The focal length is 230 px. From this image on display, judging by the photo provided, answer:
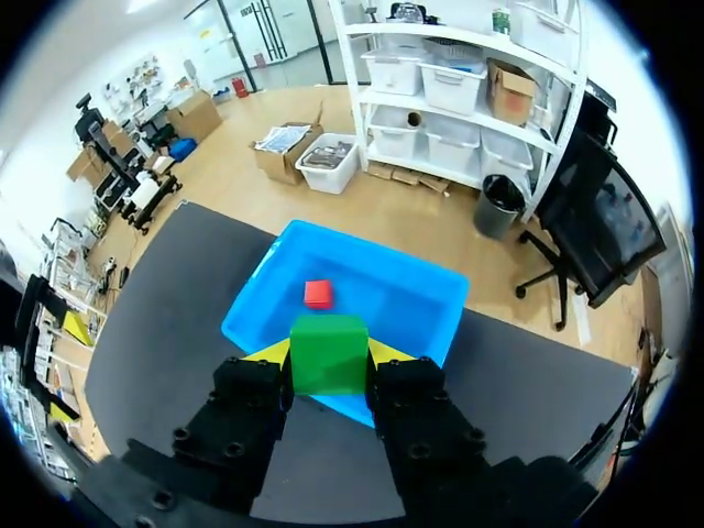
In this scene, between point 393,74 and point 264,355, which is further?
point 393,74

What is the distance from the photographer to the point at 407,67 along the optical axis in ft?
2.590

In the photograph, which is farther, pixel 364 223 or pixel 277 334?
pixel 364 223

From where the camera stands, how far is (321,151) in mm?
1469

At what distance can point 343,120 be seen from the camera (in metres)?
1.886

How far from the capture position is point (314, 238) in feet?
0.970

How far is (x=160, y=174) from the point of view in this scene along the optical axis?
1980mm

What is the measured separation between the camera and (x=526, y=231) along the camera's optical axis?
983 mm

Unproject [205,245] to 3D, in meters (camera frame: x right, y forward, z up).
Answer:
(-0.256, 0.396, 0.021)

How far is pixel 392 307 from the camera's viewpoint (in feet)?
0.922

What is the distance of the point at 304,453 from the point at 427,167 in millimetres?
1388

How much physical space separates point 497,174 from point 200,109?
304.1 cm

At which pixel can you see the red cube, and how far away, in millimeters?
(318,293), 277 millimeters

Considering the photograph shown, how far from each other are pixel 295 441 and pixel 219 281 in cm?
27.2

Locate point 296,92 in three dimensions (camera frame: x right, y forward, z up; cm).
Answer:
(-55.1, 246.5, 214.4)

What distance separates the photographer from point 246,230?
398mm

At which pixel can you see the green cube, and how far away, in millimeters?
(329,352), 94 millimeters

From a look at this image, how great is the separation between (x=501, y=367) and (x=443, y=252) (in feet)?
3.134

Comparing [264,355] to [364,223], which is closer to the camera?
[264,355]

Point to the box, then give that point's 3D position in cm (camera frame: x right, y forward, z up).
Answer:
[436, 319], at (11.9, 26.0, -7.7)
